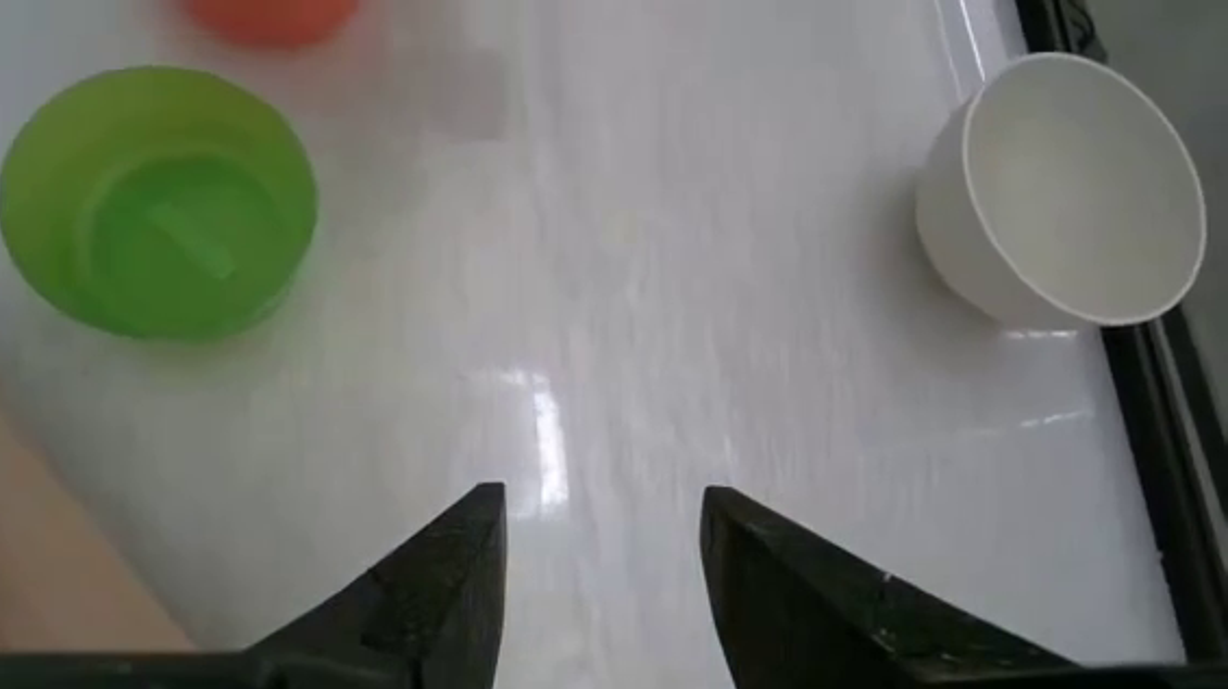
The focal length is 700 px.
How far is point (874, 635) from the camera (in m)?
0.060
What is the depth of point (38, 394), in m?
0.299
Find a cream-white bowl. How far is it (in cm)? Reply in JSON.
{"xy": [1059, 185], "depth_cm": 41.0}
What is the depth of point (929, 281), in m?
0.409
